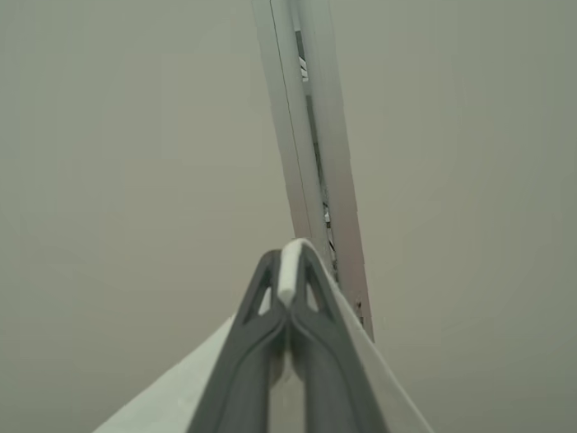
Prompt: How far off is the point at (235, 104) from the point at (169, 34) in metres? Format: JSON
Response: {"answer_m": 0.097}

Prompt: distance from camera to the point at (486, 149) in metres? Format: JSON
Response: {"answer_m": 0.398}

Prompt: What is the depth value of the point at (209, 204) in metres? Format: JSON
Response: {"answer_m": 0.468}

